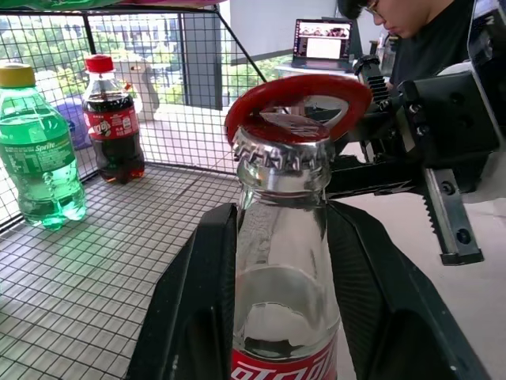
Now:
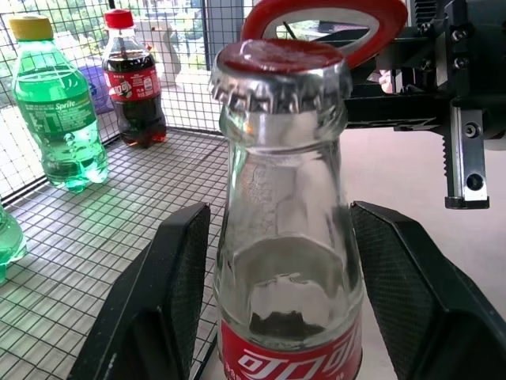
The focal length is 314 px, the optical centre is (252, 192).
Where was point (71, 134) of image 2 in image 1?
[50, 173]
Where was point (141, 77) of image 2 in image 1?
[120, 117]
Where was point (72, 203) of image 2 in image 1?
[49, 242]
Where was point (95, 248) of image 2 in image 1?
[71, 287]
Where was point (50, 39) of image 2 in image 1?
[33, 85]
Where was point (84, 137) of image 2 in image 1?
[62, 176]
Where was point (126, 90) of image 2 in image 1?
[105, 129]
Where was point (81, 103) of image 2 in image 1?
[61, 144]
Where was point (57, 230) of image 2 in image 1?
[32, 270]
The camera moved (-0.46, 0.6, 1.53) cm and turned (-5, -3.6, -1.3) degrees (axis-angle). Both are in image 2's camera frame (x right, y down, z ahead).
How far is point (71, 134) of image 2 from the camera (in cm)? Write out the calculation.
Same point in image 1: (50, 173)
Lens distortion: small
Without the rotation = (50, 173) rotated by (5, 3.6, 1.3) degrees = (76, 142)
Parallax in y = 142 - 134 = 8 px, too small to triangulate
Depth ≈ 28.7 cm
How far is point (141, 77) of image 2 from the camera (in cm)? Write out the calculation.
Same point in image 1: (120, 117)
Lens distortion: small
Without the rotation = (120, 117) rotated by (5, 3.6, 1.3) degrees = (142, 87)
Parallax in y = 87 - 77 = 10 px
Pixels from centre = 87 - 192 = -105 px
Depth = (focal length · move down - pixels from centre · move ahead) / parallax = (314 · 0.6 - (-105) · 1.53) / 10 = (188.4 - (-160.65)) / 10 = 349.05 / 10 = 34.9 cm
